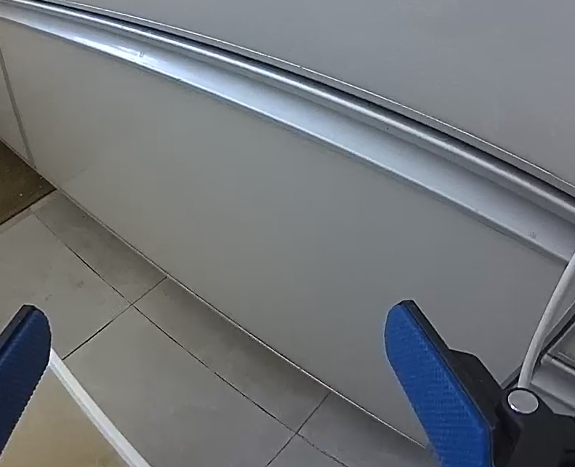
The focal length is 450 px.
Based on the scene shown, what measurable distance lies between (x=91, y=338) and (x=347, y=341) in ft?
1.242

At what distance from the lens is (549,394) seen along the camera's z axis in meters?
0.274

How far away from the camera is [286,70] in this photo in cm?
27.4

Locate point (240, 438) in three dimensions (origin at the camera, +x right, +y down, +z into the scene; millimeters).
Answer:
(-50, 255, 514)

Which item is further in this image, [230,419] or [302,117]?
[230,419]

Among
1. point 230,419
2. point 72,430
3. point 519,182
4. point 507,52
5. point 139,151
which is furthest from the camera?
point 230,419

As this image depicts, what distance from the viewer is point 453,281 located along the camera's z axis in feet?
0.938

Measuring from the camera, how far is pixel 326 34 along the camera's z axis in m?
0.238

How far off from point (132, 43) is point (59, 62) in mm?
155

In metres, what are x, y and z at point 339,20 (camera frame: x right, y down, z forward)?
(0.032, -0.116, 0.229)

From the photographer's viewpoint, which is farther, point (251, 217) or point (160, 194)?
point (160, 194)

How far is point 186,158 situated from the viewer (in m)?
0.387

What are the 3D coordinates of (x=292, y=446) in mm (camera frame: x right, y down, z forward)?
(14, 263, 511)

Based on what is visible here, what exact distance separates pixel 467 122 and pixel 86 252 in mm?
637

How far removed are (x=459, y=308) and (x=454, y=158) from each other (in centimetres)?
11.5

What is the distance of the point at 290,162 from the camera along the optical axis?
31.3 cm

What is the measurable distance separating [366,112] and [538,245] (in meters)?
0.128

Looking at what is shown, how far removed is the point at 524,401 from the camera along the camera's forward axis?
75 millimetres

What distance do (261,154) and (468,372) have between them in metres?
0.263

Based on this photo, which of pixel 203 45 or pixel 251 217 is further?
pixel 251 217

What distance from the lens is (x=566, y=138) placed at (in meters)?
0.191

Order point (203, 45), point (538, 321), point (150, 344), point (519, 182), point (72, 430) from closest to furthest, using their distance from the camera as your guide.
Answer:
1. point (519, 182)
2. point (538, 321)
3. point (203, 45)
4. point (72, 430)
5. point (150, 344)

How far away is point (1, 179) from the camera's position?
78.3 centimetres
